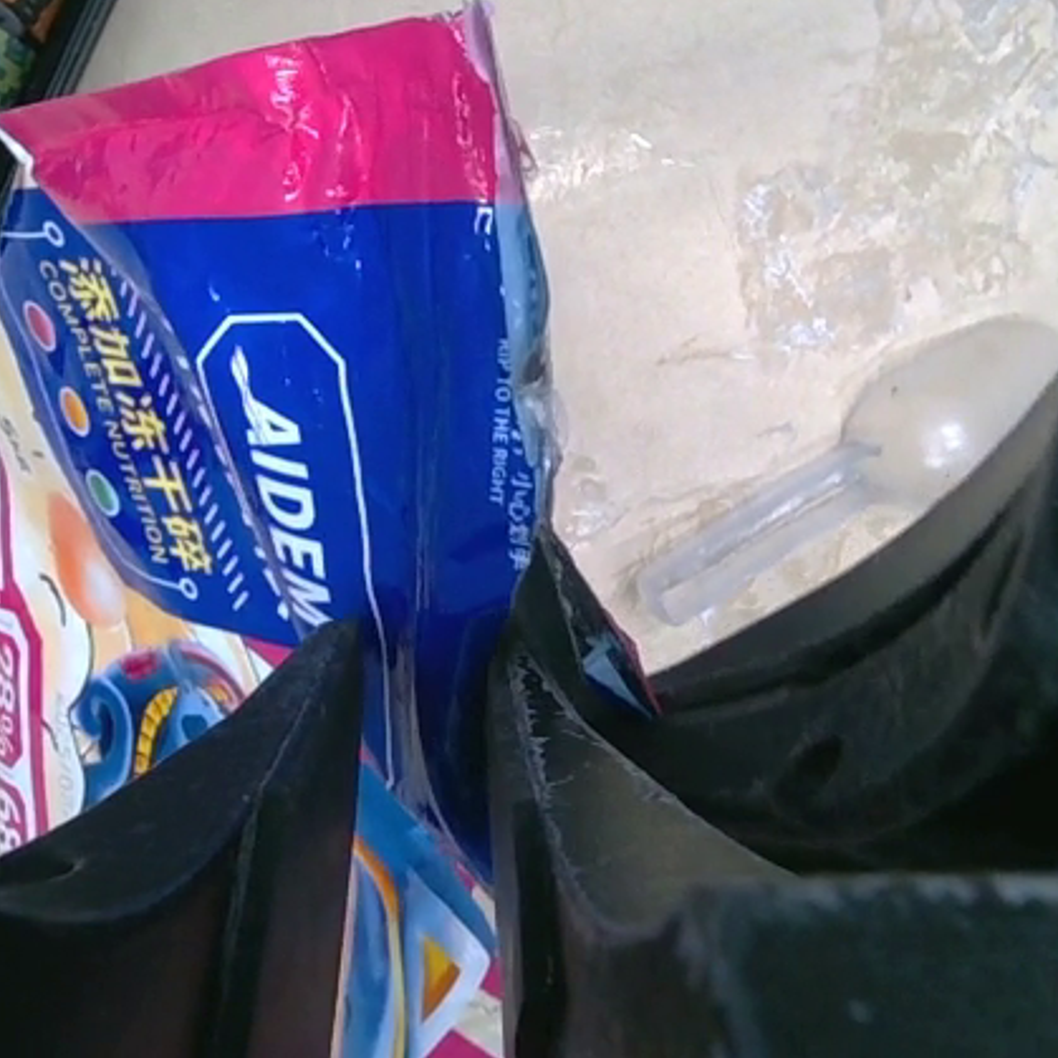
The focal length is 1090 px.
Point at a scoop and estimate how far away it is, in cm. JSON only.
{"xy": [935, 412], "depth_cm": 47.6}
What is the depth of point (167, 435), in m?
0.169
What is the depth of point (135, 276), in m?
0.156
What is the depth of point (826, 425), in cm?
47.6
